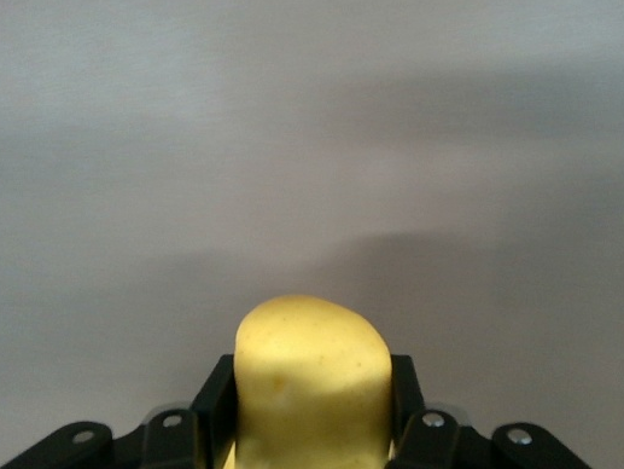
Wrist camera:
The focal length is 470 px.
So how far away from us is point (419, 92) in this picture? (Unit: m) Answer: It's about 0.201 meters away.
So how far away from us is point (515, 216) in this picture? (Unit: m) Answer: It's about 0.216 meters away.
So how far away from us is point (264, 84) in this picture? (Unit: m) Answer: It's about 0.204 meters away.
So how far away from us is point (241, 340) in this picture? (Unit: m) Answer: It's about 0.143 meters away.
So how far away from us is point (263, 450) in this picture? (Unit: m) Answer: It's about 0.132 meters away.
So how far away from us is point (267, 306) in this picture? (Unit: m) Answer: It's about 0.150 meters away.
